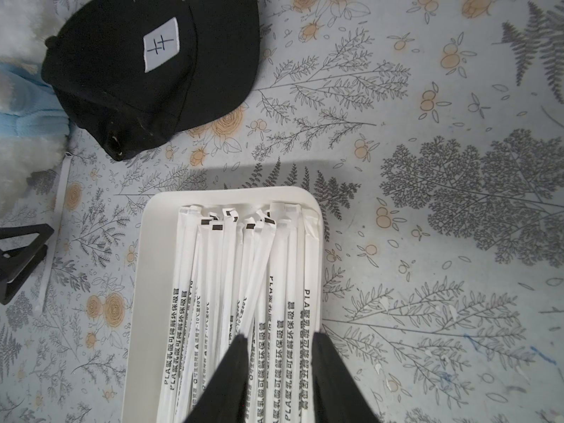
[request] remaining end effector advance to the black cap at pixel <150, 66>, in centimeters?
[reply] 24.3 centimeters
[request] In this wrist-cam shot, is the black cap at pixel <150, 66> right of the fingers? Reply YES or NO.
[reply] NO
